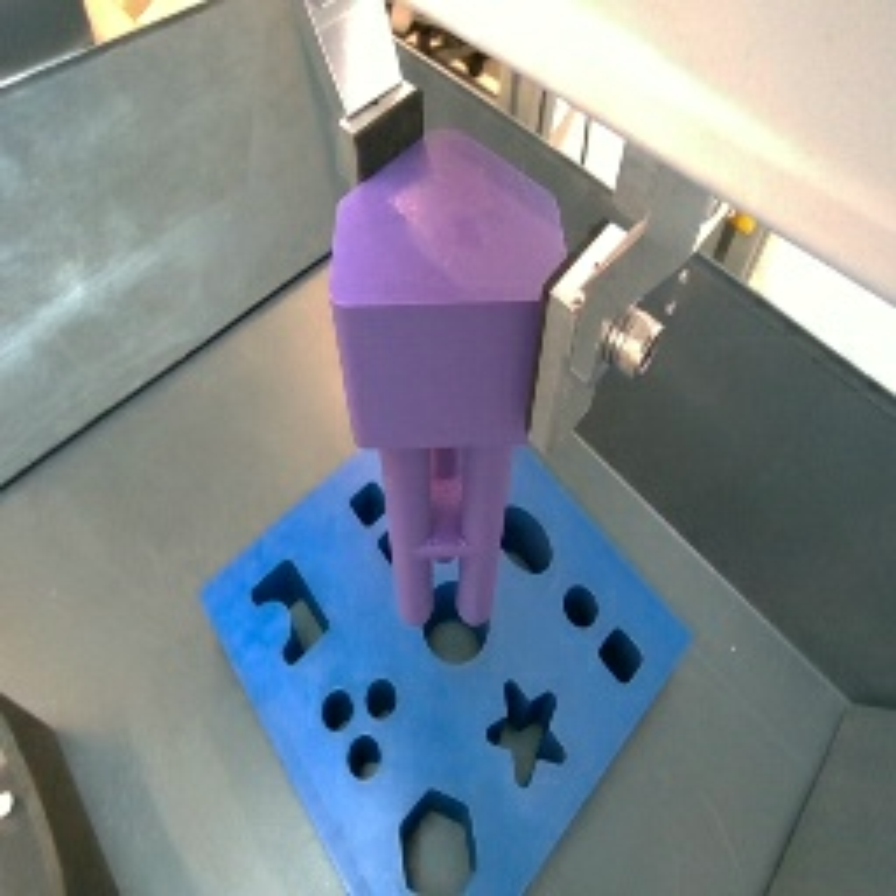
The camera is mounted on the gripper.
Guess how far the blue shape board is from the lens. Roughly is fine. roughly 319 millimeters
